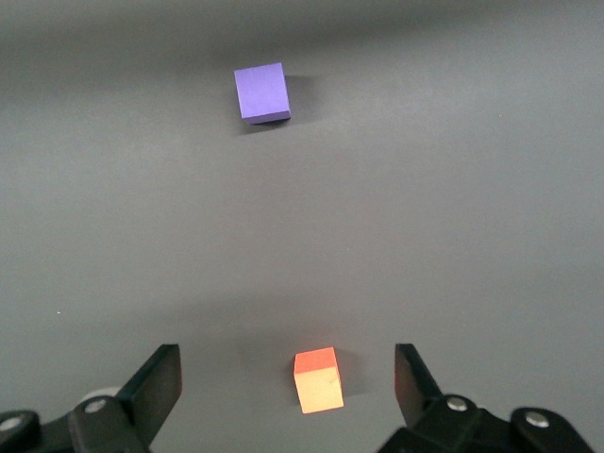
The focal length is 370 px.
Compute the depth of the orange block at 319,379 in camera coordinates. Use inches.
20.4 inches

Looking at this photo, is point 181,213 farther from the camera than the purple block at 263,92? (Y/N)
Y

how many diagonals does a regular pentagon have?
five

Distance between the purple block at 263,92 and the orange block at 319,379 please
Use inches.
15.7 inches

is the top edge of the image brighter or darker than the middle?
darker

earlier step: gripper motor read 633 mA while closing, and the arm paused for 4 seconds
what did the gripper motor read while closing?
633 mA

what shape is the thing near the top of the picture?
a cube

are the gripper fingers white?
no, the gripper fingers are black.

